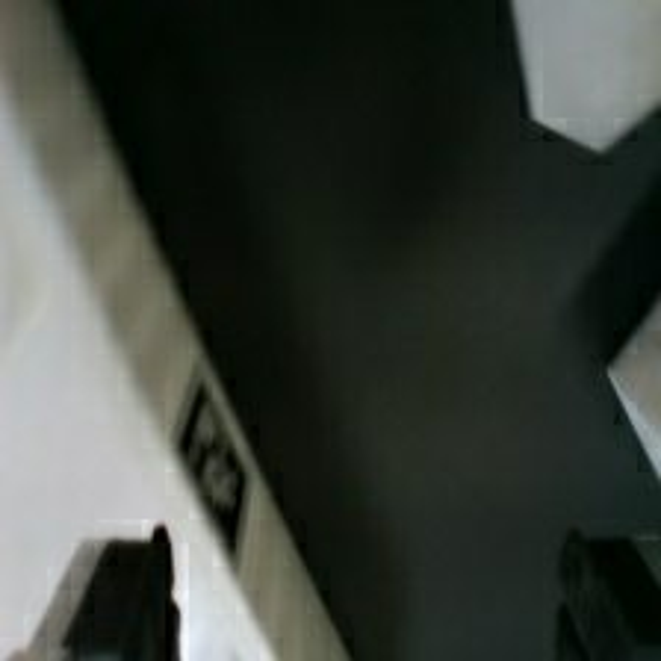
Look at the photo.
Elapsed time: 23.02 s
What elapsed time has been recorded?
23.02 s
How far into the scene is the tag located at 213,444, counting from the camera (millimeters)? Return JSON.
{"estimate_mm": 122}
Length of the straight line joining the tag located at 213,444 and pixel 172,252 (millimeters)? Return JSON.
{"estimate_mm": 30}
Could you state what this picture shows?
The picture shows a blurry close view of a dark surface beside a pale diagonal edge bearing a black-and-white marker, with dark gripper fingers in the lower corners.
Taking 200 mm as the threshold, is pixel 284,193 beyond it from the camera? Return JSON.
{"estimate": false}
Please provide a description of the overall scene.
The view is blurry and dominated by a dark grey surface, with a pale strip running diagonally along its left side and a brighter white area beyond it. A small black-and-white patterned marker is on the pale strip, and parts of pale angular objects enter from the right. Dark gripper fingers are visible at the two lower corners.
